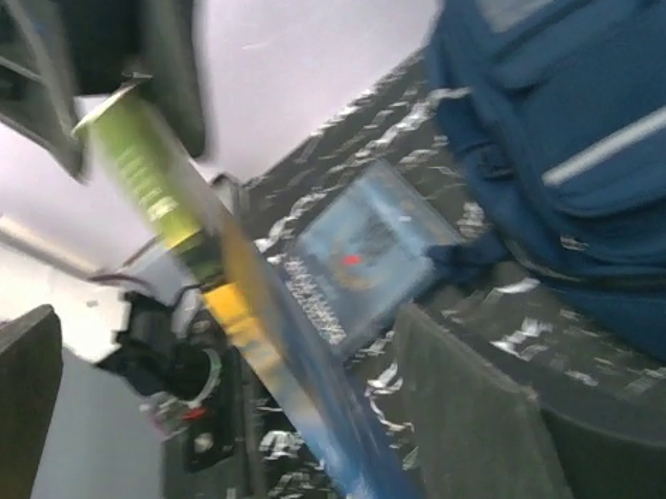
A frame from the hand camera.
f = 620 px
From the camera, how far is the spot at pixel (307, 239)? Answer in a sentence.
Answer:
Its depth is about 65.4 centimetres.
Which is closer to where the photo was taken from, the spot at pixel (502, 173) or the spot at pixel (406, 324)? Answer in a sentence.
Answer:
The spot at pixel (406, 324) is nearer.
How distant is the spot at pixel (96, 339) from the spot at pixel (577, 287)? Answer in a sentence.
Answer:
It's about 41.5 centimetres.
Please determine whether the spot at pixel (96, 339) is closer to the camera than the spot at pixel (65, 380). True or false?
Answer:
true
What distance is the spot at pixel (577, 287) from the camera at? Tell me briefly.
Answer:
Approximately 41.3 centimetres.
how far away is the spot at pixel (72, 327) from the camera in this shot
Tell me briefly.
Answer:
Estimated at 55.3 centimetres.
